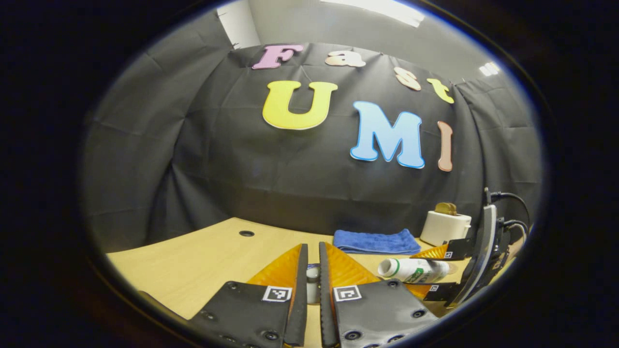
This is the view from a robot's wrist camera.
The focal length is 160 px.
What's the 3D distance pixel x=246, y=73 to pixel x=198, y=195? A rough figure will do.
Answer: It comes to 83 centimetres.
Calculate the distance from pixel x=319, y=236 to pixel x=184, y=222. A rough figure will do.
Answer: Roughly 72 centimetres.
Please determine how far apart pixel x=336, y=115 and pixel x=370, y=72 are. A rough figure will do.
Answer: Approximately 45 centimetres.
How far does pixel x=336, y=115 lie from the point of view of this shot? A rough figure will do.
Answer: 64 centimetres, roughly.
